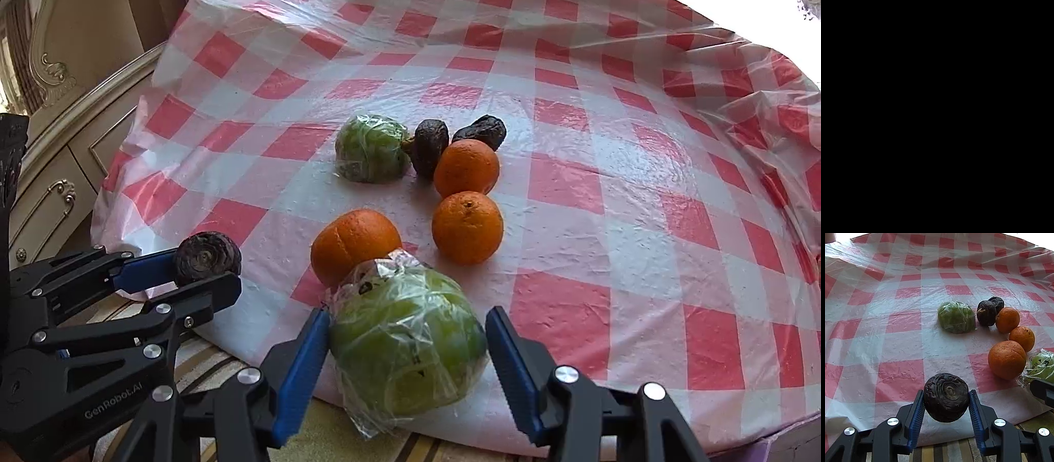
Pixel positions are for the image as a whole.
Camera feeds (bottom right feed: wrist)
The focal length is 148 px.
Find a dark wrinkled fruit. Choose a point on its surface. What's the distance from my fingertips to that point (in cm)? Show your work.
Where the fingertips would meet: pixel (947, 396), depth: about 13.1 cm
Dark wrinkled fruit: pixel (946, 397), depth: about 10.5 cm
Forward = object depth - fingertip depth = 10.5 - 13.1 = -2.6 cm
Right of the fingertips: about -0.1 cm
Down from the fingertips: about -0.6 cm
Straight-line distance = sqrt(forward^2 + right^2 + down^2) = sqrt((-2.6)^2 + (-0.1)^2 + (-0.6)^2) = 2.7 cm
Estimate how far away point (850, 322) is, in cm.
22.7
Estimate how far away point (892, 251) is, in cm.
39.0
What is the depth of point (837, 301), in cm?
24.2
